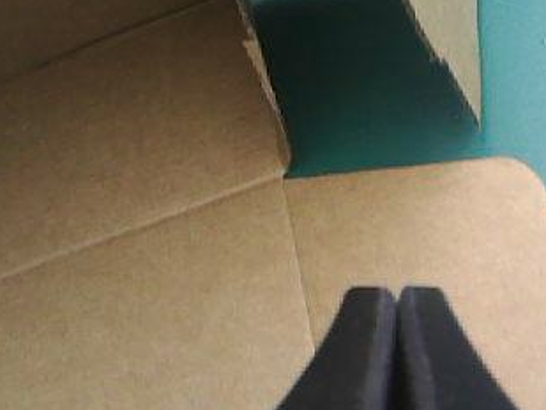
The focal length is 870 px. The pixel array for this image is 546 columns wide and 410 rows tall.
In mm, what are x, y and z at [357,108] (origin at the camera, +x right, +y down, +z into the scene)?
(35, -40, 357)

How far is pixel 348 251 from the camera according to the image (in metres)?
0.329

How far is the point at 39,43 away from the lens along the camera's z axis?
0.388 m

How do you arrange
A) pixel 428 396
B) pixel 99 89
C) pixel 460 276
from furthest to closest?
pixel 99 89 → pixel 460 276 → pixel 428 396

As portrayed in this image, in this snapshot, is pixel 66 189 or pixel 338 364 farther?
pixel 66 189

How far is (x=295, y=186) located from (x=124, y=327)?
0.273 feet

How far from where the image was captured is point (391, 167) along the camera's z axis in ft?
1.115

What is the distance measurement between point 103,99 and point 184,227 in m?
0.079

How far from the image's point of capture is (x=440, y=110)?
1.121ft

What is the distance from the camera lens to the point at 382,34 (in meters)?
0.367

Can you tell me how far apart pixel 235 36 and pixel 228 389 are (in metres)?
0.153

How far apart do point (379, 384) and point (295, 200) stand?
0.253 m

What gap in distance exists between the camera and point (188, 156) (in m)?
0.369

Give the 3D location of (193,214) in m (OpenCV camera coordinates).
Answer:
(-0.031, 0.004, 0.357)

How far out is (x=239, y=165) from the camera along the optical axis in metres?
0.359

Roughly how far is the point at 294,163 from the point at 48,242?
0.106m

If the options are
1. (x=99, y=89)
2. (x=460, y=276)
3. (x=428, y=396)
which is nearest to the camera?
(x=428, y=396)

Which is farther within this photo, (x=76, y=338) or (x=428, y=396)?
(x=76, y=338)

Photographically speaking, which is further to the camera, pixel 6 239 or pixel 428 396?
pixel 6 239

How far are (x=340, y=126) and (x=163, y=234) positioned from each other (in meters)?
0.082

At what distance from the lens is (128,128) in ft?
1.265

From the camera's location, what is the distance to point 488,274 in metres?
0.306

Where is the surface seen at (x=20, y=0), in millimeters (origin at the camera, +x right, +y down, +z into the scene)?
(-97, -80, 351)
